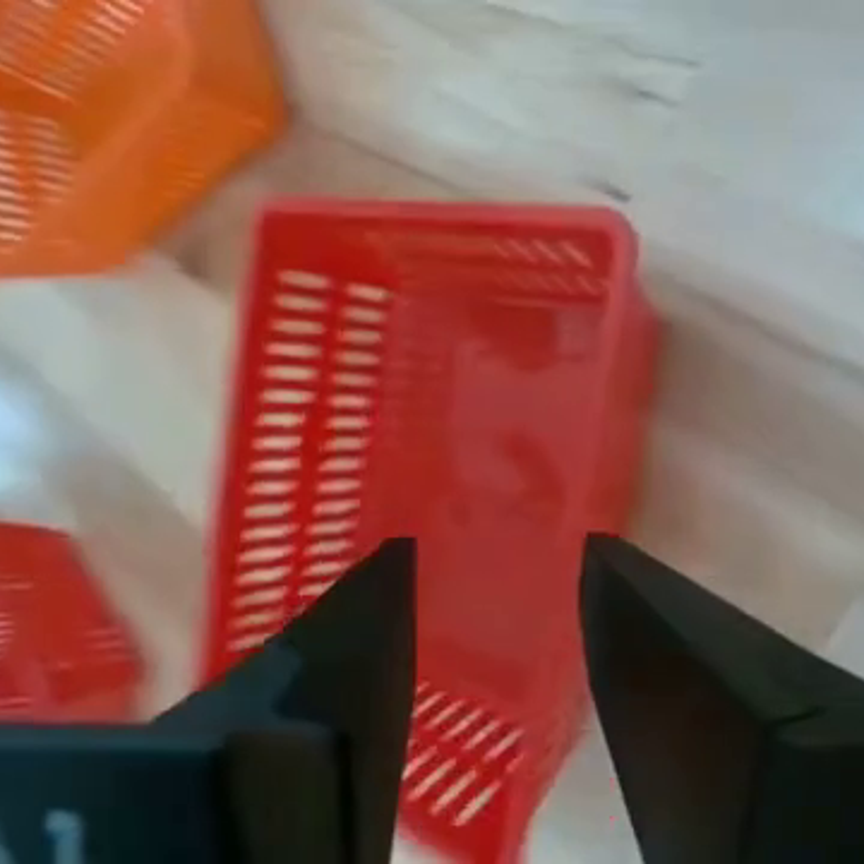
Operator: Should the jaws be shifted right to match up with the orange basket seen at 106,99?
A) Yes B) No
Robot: B) No
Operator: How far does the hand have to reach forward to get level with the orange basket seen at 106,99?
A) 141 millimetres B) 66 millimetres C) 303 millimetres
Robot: C) 303 millimetres
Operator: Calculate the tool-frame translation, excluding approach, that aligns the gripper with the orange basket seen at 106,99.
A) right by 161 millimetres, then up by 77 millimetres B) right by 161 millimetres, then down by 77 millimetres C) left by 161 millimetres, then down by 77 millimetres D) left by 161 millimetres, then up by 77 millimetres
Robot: D) left by 161 millimetres, then up by 77 millimetres
